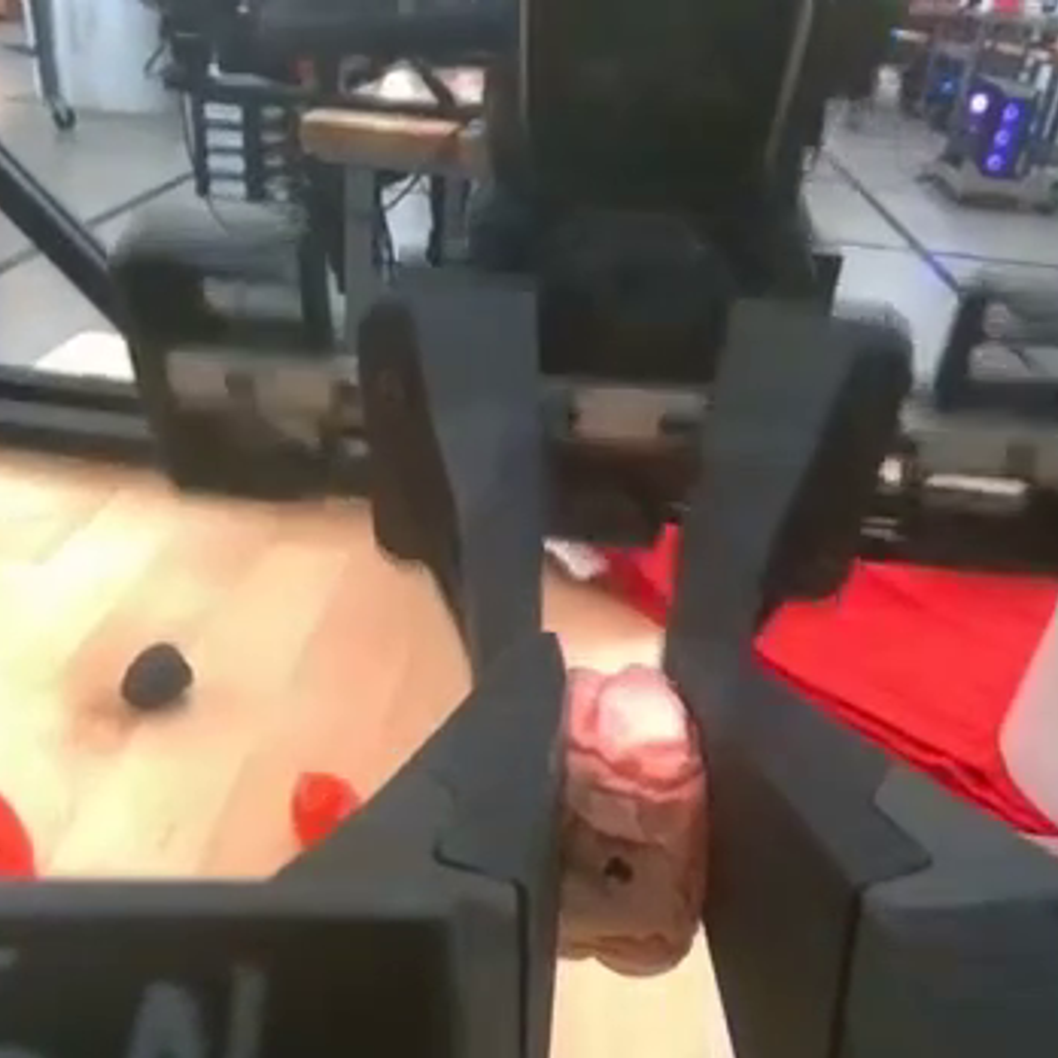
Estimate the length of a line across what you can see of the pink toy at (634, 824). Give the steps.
True span ≈ 3.0 cm
Endpoints: (630, 974), (639, 667)
Apparent span = √((639 − 630)² + (974 − 667)²) = 307 px
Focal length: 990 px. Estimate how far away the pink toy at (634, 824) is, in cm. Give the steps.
Depth = focal length × true span / apparent span = 990 × 3.0 / 307 = 9.7 cm
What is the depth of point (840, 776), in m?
0.07
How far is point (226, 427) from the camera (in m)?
0.19
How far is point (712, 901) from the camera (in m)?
0.09
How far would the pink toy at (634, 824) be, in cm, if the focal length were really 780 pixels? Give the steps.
Depth = focal length × true span / apparent span = 780 × 3.0 / 307 = 7.6 cm
